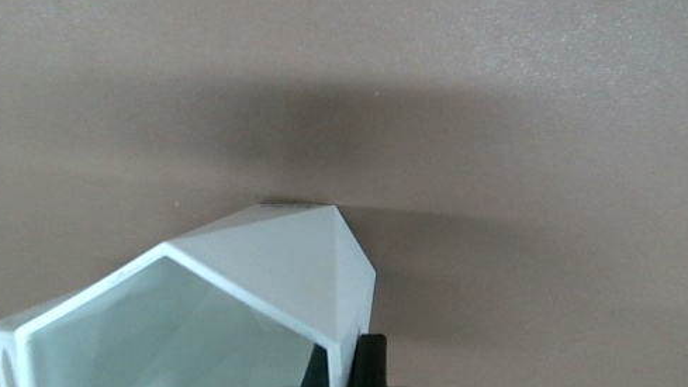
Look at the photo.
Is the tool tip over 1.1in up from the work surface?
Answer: yes
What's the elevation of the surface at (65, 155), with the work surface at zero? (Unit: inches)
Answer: It's 0.0in up.
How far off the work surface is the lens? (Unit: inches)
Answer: It's 8.2in up.
